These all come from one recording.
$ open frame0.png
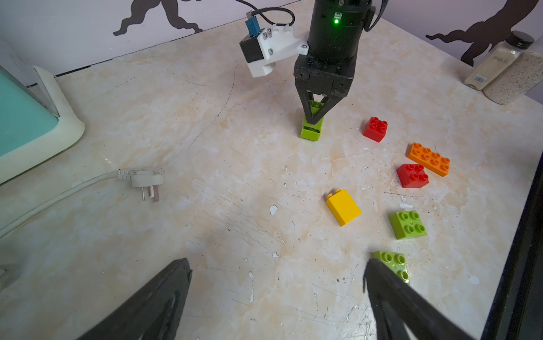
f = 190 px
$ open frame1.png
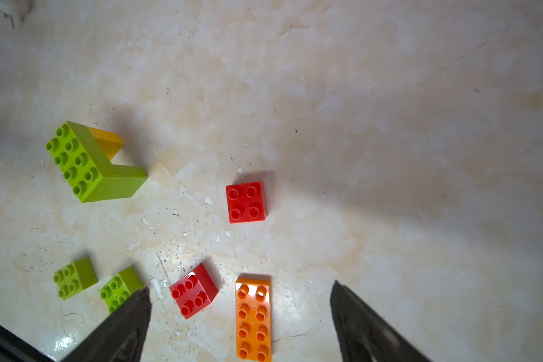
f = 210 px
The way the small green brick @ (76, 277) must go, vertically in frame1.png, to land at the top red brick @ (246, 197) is up.
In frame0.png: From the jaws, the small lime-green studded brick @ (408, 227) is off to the right as seen in the photo.
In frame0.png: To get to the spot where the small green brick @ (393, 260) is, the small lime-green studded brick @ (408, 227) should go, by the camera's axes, 3.2 cm to the left, 3.2 cm down and 1.9 cm back.
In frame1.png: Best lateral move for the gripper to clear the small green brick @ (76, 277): right.
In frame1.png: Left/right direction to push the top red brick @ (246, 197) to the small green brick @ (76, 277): left.
